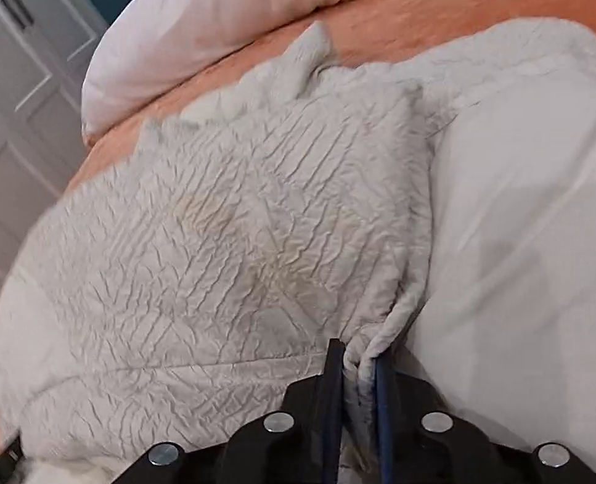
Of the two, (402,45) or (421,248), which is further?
(402,45)

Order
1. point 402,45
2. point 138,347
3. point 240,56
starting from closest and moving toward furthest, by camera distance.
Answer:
point 138,347, point 402,45, point 240,56

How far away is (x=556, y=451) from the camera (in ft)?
0.173

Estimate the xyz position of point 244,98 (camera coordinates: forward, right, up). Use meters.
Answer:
(0.291, -0.046, 0.115)

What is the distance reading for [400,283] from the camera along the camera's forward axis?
121 millimetres

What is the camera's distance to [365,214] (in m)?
0.131

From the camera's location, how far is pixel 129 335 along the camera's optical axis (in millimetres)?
156

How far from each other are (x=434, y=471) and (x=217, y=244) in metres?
0.121

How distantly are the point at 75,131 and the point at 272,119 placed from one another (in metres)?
1.662

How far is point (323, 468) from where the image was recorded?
62 mm

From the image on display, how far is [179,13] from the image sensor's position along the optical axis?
0.587 meters

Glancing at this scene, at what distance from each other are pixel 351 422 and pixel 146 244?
0.131m

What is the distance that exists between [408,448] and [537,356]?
47 millimetres

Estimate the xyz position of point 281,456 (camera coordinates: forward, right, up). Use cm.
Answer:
(6.6, -0.5, -4.1)

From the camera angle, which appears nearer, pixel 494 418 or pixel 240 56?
pixel 494 418

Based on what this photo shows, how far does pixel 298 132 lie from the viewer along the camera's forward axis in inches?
6.80

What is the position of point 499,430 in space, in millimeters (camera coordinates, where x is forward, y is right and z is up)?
(79, 50, -49)

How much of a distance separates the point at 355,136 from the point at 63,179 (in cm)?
158.6

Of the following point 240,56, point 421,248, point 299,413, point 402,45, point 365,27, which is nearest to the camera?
point 299,413

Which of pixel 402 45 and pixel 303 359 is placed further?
pixel 402 45

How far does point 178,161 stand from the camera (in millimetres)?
206

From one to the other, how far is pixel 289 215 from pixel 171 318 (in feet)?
0.212

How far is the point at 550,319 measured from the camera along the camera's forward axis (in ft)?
0.279
